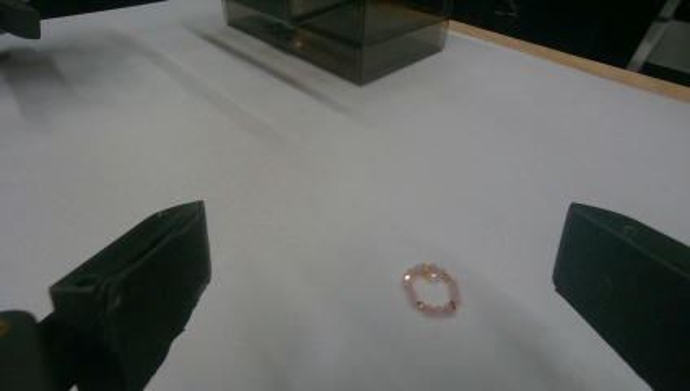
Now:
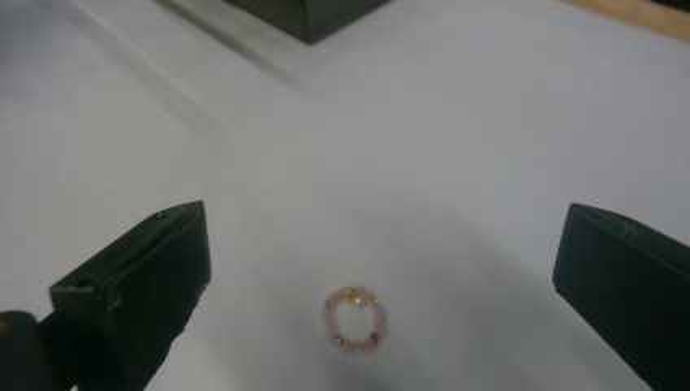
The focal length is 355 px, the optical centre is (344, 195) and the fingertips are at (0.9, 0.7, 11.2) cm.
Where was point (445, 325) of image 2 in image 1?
[513, 296]
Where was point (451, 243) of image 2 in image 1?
[507, 234]
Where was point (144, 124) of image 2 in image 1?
[219, 136]
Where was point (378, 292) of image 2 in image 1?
[448, 270]
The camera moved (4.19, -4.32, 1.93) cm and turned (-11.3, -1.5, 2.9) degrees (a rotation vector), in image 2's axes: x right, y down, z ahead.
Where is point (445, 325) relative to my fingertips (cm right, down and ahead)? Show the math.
Same point in image 1: (513, 296)
Lens distortion: small
With the camera's turn undone = (513, 296) rotated by (11.3, 1.5, -2.9) degrees = (522, 216)
Parallax in y = 216 - 325 = -109 px
Pixels from centre = 216 - 195 = 21 px
Depth = (focal length * move down - pixels from centre * move ahead) / parallax = (355 * (-4.32) - 21 * 1.93) / (-109) = (-1533.6 - 40.53) / (-109) = -1574.13 / (-109) = 14.4 cm
Right of the camera = (x - centre x) * depth / focal length = (445 - 344) * 14.4 / 355 = 4.1 cm
Down from the camera = (y - centre y) * depth / focal length = (325 - 195) * 14.4 / 355 = 5.3 cm
From the fingertips = (right, down, depth) - fingertips = (4.1, 5.3, 14.4) - (0.9, 0.7, 11.2) = (3.2, 4.6, 3.2) cm
Is that point where the fingertips would close? no
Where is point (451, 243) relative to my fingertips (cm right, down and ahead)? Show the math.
Same point in image 1: (507, 234)
Lens distortion: small
With the camera's turn undone = (507, 234) rotated by (11.3, 1.5, -2.9) degrees = (518, 155)
Parallax in y = 155 - 243 = -88 px
Pixels from centre = 155 - 195 = -40 px
Depth = (focal length * move down - pixels from centre * move ahead) / parallax = (355 * (-4.32) - (-40) * 1.93) / (-88) = (-1533.6 - (-77.2)) / (-88) = -1456.4 / (-88) = 16.6 cm
Right of the camera = (x - centre x) * depth / focal length = (451 - 344) * 16.6 / 355 = 5.0 cm
Down from the camera = (y - centre y) * depth / focal length = (243 - 195) * 16.6 / 355 = 2.2 cm
From the fingertips = (right, down, depth) - fingertips = (5.0, 2.2, 16.6) - (0.9, 0.7, 11.2) = (4.1, 1.5, 5.4) cm
Is that point where the fingertips would close? no
